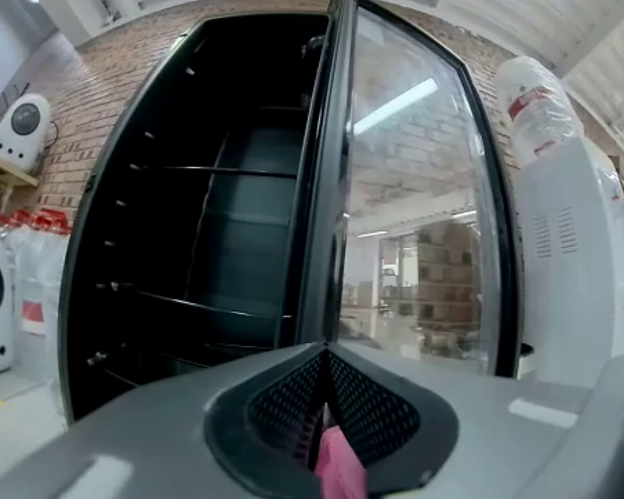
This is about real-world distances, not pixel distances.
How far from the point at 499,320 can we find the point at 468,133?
36.0 centimetres

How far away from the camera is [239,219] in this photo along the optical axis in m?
0.540

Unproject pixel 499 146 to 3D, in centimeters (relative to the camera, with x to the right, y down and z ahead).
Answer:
(37.1, -20.5, 29.7)

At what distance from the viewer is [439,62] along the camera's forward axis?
34.3 cm

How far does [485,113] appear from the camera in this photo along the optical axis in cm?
31.5

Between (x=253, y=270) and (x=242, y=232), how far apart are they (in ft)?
0.348

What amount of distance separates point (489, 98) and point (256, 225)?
1.339 metres

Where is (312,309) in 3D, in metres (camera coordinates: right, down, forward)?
(0.000, 0.041, 0.138)

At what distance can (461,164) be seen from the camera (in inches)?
11.77

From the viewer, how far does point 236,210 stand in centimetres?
54.5

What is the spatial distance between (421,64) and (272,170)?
46.0cm

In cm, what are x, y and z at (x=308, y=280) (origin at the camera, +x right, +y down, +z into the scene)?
(-0.2, 2.1, 14.1)

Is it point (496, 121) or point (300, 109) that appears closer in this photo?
point (300, 109)

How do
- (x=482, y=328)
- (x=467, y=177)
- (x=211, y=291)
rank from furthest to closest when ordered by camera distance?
(x=211, y=291) → (x=467, y=177) → (x=482, y=328)

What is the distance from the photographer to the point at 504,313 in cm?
25.2

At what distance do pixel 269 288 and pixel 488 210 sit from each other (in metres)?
0.495

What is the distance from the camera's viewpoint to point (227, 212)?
21.37 inches

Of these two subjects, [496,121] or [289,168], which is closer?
[289,168]

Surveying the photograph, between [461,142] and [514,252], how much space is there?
0.729ft

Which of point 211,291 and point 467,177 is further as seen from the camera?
point 211,291

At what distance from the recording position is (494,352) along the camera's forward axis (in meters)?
0.246

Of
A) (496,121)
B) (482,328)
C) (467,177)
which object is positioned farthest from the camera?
(496,121)

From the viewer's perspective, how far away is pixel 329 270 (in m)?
0.144
